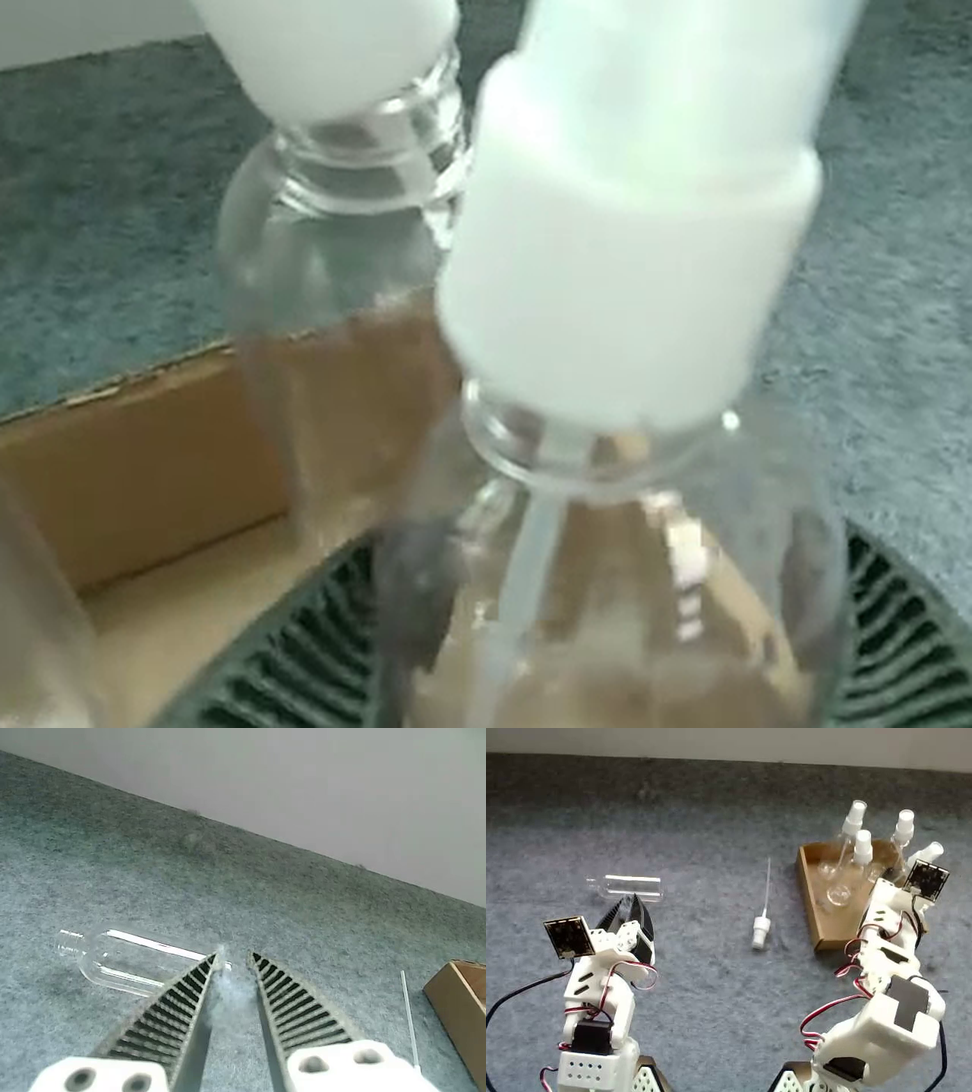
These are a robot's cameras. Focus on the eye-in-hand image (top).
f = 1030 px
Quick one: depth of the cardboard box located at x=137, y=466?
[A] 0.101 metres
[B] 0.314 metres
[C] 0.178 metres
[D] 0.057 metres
[C] 0.178 metres
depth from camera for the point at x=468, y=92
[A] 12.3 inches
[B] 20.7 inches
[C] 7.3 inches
[A] 12.3 inches
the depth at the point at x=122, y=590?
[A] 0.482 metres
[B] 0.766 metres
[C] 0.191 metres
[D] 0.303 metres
[C] 0.191 metres
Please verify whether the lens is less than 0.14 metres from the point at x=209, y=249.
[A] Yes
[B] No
[B] No
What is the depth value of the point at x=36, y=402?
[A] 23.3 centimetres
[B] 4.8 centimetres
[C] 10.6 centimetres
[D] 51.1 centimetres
[A] 23.3 centimetres
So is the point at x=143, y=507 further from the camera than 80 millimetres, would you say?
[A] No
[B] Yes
[B] Yes
